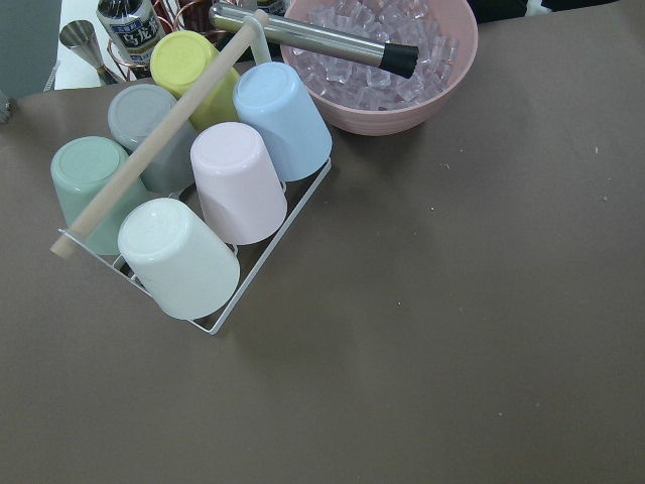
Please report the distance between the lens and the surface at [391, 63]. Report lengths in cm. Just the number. 46.9
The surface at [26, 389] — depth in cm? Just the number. 46.0
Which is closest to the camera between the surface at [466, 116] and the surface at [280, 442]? surface at [280, 442]
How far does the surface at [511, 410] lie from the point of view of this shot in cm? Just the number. 42.5
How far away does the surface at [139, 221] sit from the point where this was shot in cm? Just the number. 33.8
